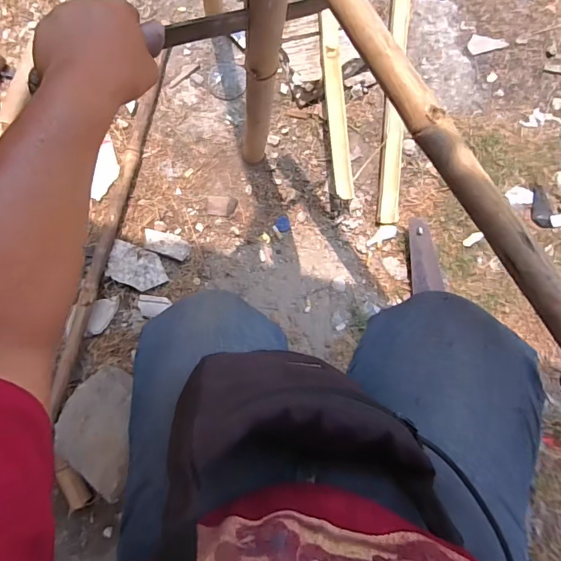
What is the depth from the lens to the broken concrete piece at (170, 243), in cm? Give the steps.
Edges: (144, 237), (190, 253)
Physical size parallel to the image plane ≈ 10.2 cm
Apparent size = √((190 − 144)² + (253 − 237)²) = 49 px
Focal length ≈ 420 px
Depth = focal length × physical size ÷ apparent size = 420 × 10.2 ÷ 49 = 87.4 cm
